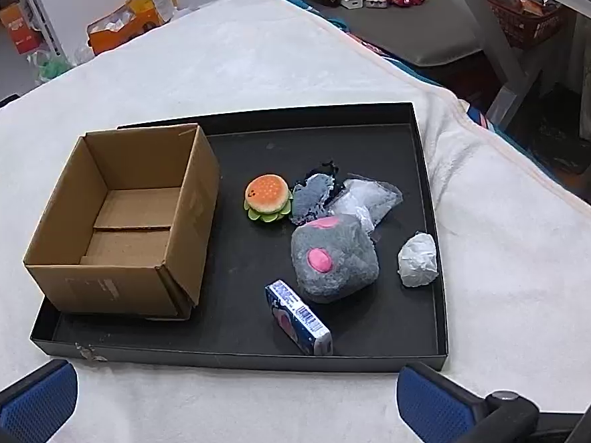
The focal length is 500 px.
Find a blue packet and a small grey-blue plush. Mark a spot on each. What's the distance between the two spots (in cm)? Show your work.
Blue packet: at (299, 316), depth ≈ 41.9 cm
Small grey-blue plush: at (312, 195), depth ≈ 52.6 cm
Gap in the image plane ≈ 11.7 cm
Depth gap = 52.6 − 41.9 = 10.7 cm
Distance = √(gap in the image plane² + depth gap²) = √(11.7² + 10.7²) = 15.9 cm
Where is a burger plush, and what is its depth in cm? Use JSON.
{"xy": [267, 198], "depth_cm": 54.0}
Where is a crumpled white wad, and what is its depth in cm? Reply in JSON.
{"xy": [417, 258], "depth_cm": 44.6}
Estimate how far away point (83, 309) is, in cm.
49.6
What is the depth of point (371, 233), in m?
0.519
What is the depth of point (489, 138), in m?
0.560
